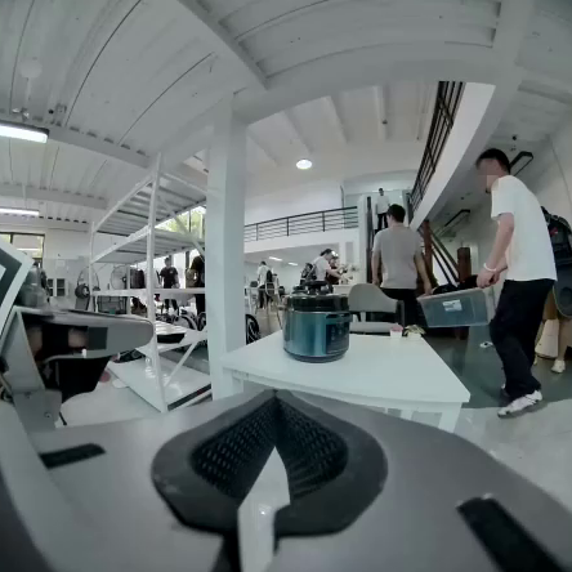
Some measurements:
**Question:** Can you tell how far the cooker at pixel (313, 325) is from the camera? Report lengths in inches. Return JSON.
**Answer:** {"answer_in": 24.1}

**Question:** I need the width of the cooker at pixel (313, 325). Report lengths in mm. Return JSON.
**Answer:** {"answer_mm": 226}

